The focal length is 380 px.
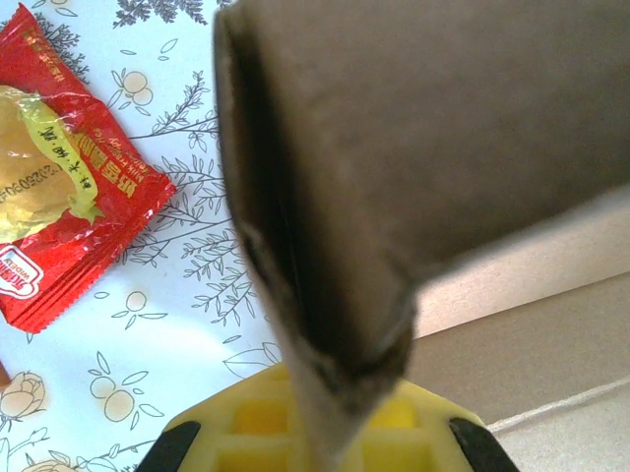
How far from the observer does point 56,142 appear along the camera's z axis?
0.154 metres

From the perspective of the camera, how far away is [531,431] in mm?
146

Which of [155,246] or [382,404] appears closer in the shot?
[382,404]

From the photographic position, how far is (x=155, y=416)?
0.154m

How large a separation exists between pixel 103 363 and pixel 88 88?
0.118m

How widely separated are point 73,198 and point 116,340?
0.060 m

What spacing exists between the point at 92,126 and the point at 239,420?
0.461ft

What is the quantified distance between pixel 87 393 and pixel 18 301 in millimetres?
45

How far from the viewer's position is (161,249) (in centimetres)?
16.0

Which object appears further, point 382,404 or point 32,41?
point 32,41

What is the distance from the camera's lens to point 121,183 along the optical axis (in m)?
0.151

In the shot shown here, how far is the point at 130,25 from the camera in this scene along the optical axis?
168 millimetres

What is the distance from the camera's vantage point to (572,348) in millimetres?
152

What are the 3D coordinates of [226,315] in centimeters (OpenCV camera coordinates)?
(-3.8, 3.2, 15.8)

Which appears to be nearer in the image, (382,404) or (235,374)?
(382,404)

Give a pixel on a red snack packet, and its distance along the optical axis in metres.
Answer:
[64, 167], 0.154 metres

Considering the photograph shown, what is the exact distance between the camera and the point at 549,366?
5.89 inches

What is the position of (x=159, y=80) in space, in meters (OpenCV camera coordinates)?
(-0.069, -0.068, 0.166)
